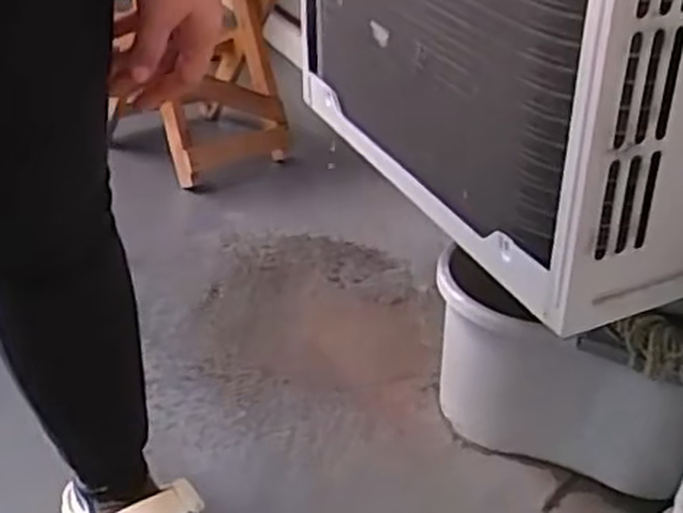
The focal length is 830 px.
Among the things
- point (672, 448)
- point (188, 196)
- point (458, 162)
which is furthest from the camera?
point (188, 196)

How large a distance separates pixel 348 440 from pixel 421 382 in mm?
189

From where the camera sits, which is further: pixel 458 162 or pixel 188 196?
pixel 188 196

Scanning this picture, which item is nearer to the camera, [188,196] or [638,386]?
[638,386]

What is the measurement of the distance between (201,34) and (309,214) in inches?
44.90

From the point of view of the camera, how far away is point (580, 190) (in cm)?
61.4

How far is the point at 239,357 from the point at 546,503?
458 mm

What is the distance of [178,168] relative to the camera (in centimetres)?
155.9

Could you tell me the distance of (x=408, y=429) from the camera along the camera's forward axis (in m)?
1.065

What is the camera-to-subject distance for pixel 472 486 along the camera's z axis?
0.987m

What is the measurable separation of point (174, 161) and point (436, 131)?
844 millimetres

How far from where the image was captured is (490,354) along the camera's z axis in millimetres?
992

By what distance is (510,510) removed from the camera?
3.121 feet

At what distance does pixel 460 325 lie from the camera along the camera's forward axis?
99.5cm

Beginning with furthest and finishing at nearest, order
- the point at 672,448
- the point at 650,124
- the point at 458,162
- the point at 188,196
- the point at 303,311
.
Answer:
1. the point at 188,196
2. the point at 303,311
3. the point at 672,448
4. the point at 458,162
5. the point at 650,124

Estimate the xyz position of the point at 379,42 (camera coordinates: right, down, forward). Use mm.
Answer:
(42, -234, 902)

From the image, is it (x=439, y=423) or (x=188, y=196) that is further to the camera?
(x=188, y=196)

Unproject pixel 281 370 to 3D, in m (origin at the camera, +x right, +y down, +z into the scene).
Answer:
(-0.078, 0.152, 1.144)

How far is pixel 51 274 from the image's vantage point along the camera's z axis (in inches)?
23.71

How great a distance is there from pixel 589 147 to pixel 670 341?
366mm

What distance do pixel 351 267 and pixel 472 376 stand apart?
405 millimetres

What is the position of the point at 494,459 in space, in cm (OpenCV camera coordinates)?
(18.6, 24.5, 101.0)

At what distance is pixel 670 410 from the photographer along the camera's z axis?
871mm
